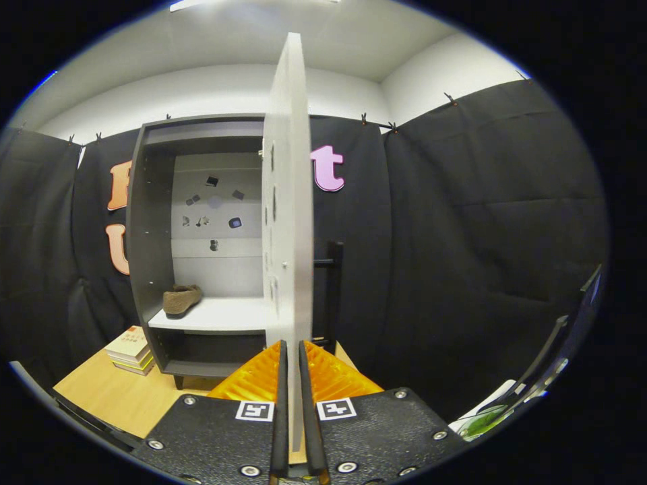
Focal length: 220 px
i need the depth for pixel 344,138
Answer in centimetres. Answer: Roughly 25.5 cm
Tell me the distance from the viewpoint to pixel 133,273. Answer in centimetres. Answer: Roughly 9.4 cm
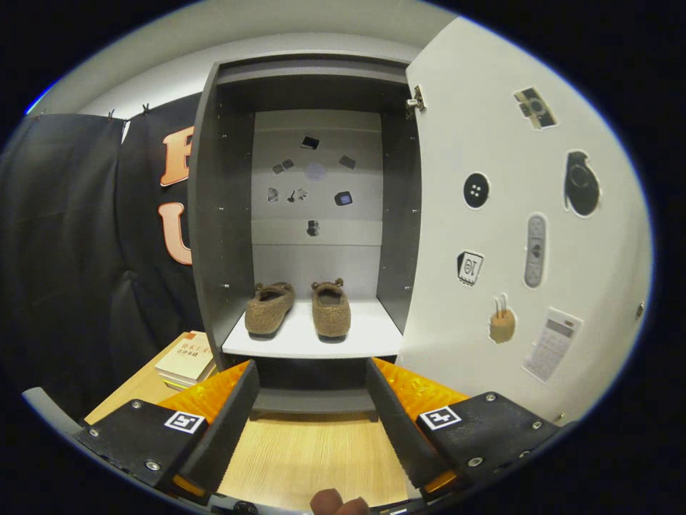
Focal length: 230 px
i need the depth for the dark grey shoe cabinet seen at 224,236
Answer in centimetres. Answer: Roughly 40.1 cm
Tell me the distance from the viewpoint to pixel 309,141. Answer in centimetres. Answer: Roughly 54.4 cm
